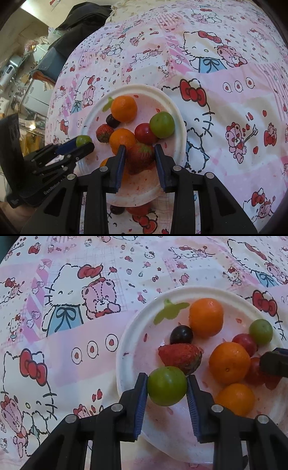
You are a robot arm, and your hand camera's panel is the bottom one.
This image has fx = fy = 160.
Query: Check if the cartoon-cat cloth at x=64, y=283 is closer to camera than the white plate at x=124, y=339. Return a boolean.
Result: False
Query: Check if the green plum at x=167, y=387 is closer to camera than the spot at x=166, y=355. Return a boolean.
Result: True
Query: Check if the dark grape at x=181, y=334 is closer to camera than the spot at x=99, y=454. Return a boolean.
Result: False
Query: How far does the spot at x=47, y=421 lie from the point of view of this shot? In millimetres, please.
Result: Roughly 142 millimetres
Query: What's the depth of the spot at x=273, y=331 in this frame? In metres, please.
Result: Roughly 0.138 metres
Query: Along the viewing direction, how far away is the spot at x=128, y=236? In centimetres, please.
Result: Roughly 23.7 centimetres
